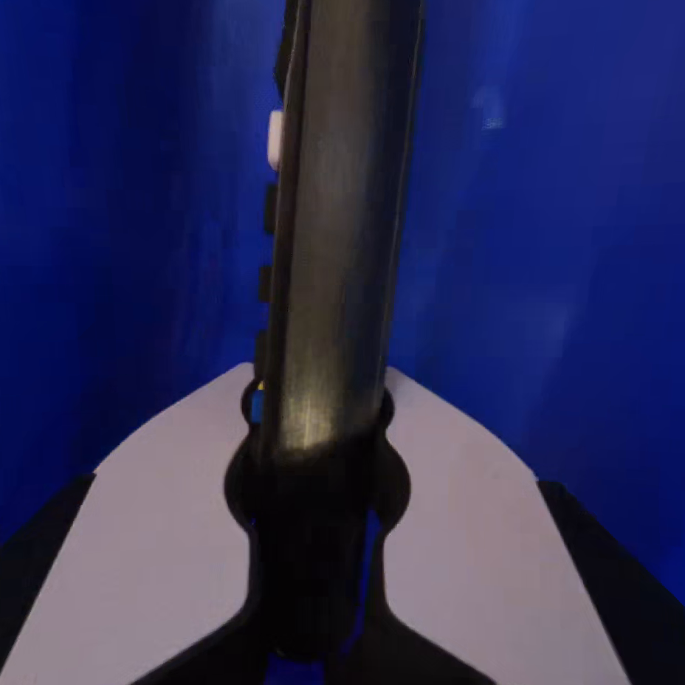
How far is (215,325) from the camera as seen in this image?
6.54 inches

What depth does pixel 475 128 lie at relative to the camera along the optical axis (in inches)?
6.02

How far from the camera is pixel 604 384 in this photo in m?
0.166

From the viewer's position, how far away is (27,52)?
122mm

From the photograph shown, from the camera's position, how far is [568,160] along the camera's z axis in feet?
0.504

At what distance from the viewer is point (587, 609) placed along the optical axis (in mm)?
71

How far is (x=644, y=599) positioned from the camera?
0.073 meters

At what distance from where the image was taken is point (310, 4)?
0.087 meters

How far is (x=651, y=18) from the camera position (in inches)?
5.75
